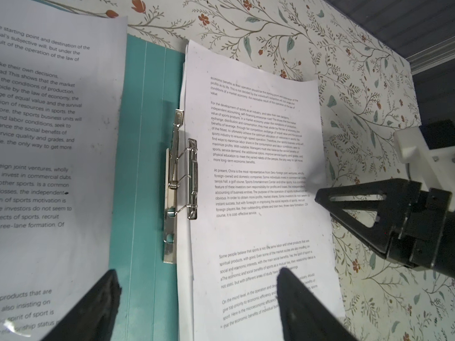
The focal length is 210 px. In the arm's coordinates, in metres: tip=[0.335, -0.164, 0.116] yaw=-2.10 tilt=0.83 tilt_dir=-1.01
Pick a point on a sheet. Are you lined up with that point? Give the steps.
Sheet: pixel (10, 69)
Where the gripper would land if it went straight down: (142, 251)
Gap right in the image: about -0.110 m
Gap up in the image: about 0.130 m
Image right, in the arm's axes = (cos(yaw), sin(yaw)) = (cos(-2.10), sin(-2.10)) = (-0.505, -0.863)
Image up, in the arm's axes = (-sin(yaw), cos(yaw)) = (0.863, -0.505)
Move = gap right * image right + gap up * image up = -0.110 * (-0.505, -0.863) + 0.130 * (0.863, -0.505) = (0.168, 0.029) m
New position = tip + move = (0.335, -0.164) + (0.168, 0.029) = (0.503, -0.135) m
Length of the move = sqrt(0.168^2 + 0.029^2) = 0.170 m
Lined up (within 0.02 m)? 0.170 >= 0.02, so no
